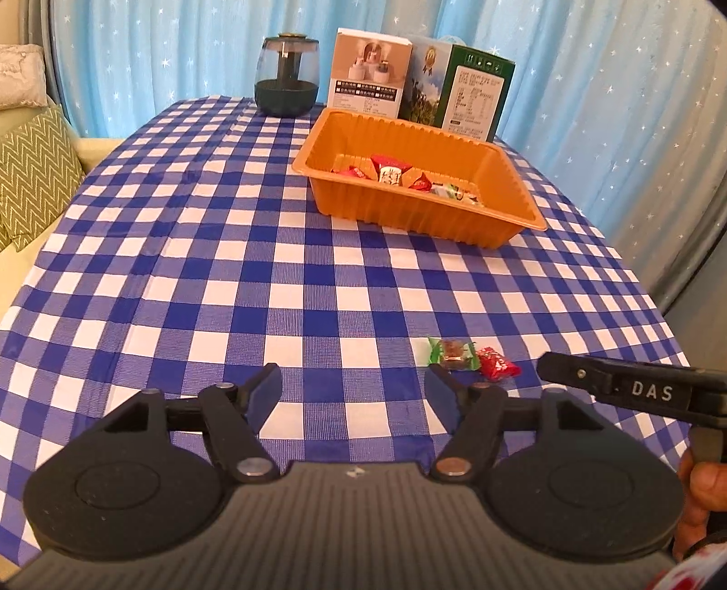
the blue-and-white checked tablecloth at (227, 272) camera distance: 0.285 m
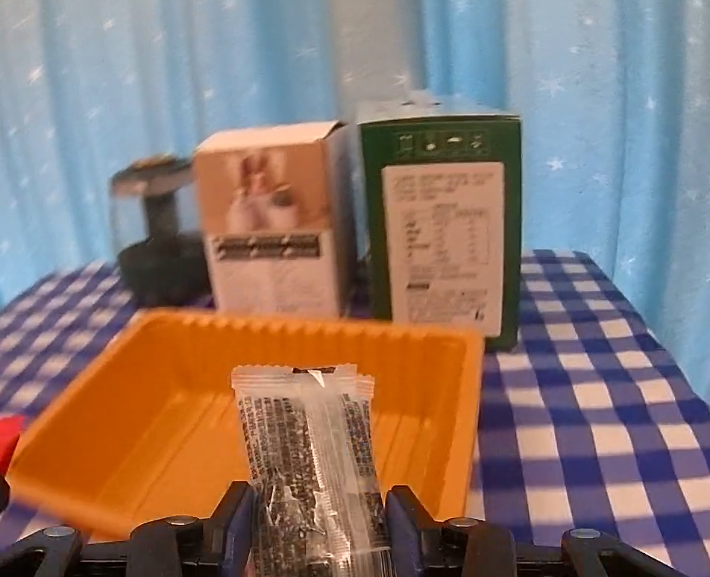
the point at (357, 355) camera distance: 0.393 m
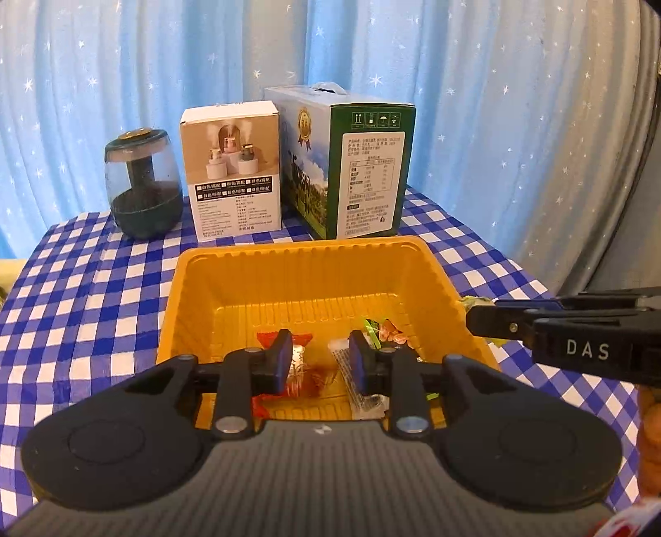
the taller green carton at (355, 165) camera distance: 0.367 m
